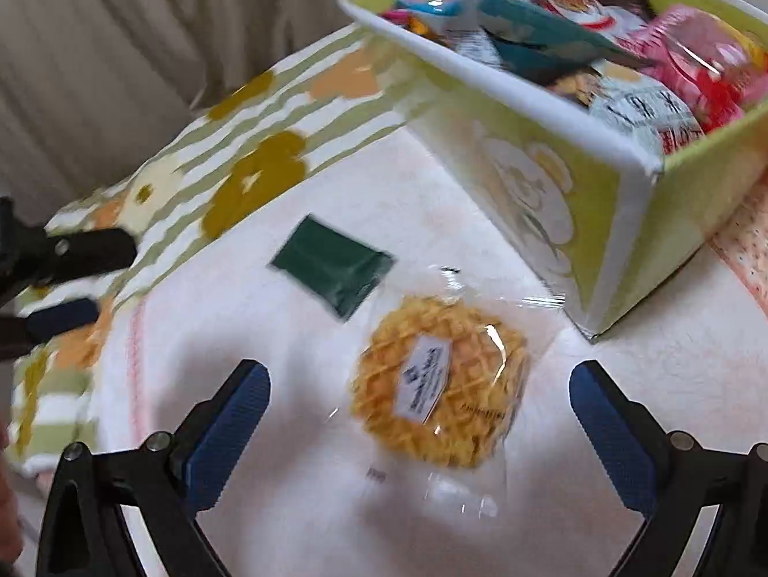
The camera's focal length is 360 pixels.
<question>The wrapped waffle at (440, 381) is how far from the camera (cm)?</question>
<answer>20.0 cm</answer>
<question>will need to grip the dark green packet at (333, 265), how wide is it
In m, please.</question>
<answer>0.056 m</answer>
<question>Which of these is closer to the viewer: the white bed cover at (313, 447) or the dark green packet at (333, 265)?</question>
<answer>The white bed cover</answer>
